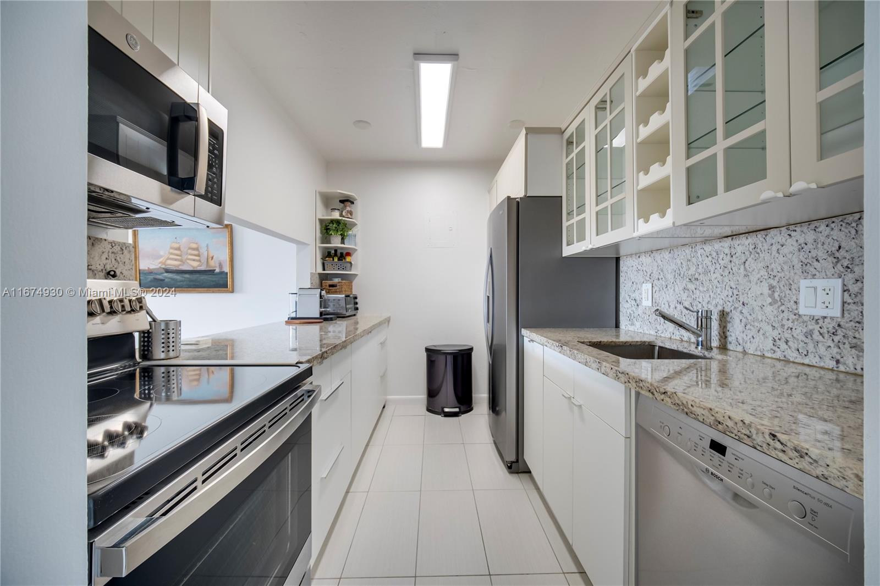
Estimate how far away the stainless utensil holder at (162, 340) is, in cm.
130.6
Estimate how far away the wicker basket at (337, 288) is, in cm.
345.8
